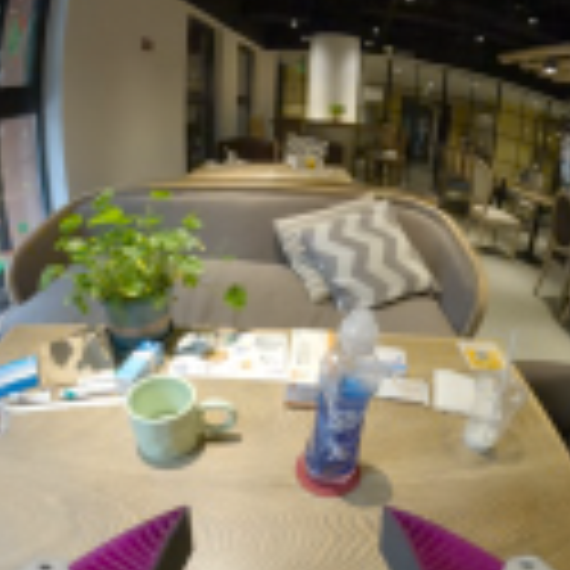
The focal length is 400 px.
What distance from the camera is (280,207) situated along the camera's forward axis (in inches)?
65.44

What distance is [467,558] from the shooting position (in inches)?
3.45

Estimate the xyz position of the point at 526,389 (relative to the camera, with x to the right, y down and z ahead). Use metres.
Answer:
(0.496, 0.192, 0.686)

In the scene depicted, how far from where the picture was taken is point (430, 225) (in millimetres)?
1561

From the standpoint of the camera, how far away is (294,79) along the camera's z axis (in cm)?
580.7

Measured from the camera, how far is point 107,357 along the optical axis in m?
0.69

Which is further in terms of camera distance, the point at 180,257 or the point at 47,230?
the point at 47,230

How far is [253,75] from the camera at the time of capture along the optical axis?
5.60 meters

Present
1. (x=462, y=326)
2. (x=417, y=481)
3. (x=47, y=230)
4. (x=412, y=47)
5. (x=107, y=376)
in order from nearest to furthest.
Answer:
(x=417, y=481) → (x=107, y=376) → (x=462, y=326) → (x=47, y=230) → (x=412, y=47)

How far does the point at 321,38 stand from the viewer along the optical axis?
4.62 metres

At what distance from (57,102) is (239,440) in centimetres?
194.1

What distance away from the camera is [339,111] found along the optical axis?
4.99m

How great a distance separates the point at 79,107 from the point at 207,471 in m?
2.10

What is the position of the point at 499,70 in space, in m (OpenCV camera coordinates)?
(3.183, -3.510, 4.756)

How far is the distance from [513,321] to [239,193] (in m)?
2.09

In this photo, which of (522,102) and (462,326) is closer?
(462,326)

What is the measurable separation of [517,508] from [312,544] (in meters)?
0.30

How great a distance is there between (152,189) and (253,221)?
51.9 centimetres

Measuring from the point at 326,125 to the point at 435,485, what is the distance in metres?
4.67

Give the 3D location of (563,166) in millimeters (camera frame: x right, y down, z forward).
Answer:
(4704, -2335, 5390)

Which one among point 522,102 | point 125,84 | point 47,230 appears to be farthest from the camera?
point 522,102

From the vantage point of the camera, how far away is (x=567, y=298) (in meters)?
2.84
